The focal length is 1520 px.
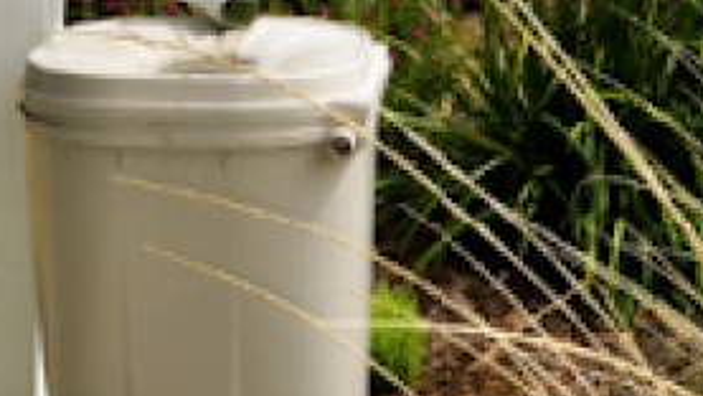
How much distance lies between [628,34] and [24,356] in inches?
65.0

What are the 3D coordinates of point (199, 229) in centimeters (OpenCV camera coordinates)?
(-21, 4, 213)

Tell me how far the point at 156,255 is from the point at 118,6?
8.00 ft

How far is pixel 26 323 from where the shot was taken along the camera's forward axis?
261 centimetres

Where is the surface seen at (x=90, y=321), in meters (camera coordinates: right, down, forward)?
(-0.38, 0.18, 2.20)

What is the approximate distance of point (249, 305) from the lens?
7.07 feet

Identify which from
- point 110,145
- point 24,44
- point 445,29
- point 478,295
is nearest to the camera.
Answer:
point 110,145

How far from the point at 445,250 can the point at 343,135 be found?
1.55 m

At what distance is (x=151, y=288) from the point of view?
2155 millimetres

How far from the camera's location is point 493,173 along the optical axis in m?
3.61

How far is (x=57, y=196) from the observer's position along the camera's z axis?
2.18 m

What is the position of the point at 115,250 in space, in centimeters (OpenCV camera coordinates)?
(-34, 7, 215)

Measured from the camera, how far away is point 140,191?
6.95ft

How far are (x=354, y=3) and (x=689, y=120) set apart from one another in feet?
5.34

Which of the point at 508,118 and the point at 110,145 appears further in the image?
the point at 508,118

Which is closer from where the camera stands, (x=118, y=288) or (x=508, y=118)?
(x=118, y=288)

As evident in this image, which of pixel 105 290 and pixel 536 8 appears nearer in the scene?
pixel 105 290

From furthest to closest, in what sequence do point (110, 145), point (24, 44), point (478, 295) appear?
point (478, 295) > point (24, 44) > point (110, 145)

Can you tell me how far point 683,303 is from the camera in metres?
3.33

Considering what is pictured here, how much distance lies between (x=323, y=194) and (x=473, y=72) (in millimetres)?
1621

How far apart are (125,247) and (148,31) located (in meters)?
0.39

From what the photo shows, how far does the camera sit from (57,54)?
86.7 inches

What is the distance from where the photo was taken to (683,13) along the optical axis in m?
3.60
